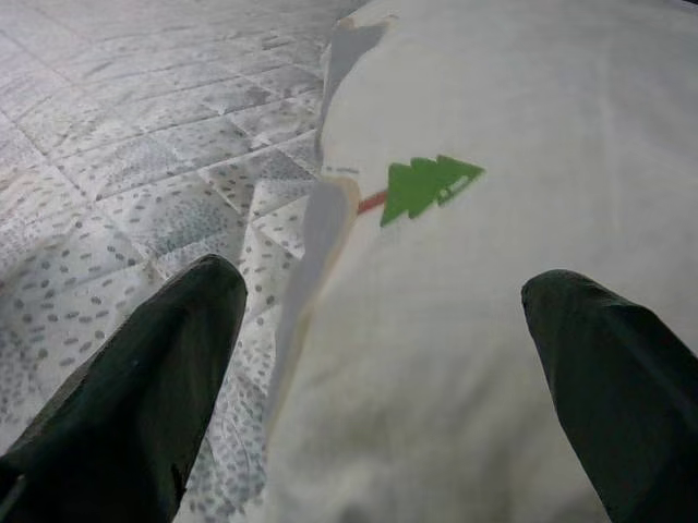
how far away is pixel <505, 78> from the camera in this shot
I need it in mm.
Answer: about 224 mm
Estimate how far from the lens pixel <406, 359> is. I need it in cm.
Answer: about 16.7 cm
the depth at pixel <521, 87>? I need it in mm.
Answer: about 215 mm
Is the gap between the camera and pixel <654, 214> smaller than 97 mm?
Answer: no
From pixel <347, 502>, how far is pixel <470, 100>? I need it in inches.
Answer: about 7.5 in
